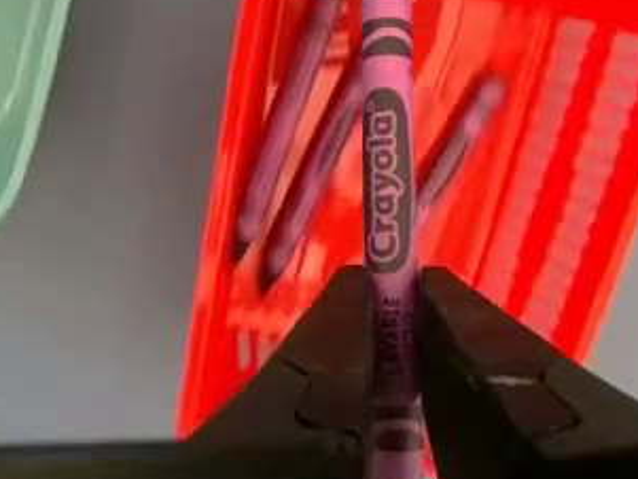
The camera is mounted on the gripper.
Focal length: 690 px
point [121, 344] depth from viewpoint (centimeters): 23.8
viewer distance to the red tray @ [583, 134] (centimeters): 19.9
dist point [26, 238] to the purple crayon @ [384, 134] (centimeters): 15.6
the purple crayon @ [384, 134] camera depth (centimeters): 9.9
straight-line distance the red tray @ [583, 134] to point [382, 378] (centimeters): 13.4
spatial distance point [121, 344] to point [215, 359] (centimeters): 4.6
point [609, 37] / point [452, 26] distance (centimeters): 4.6
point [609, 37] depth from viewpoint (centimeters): 19.0
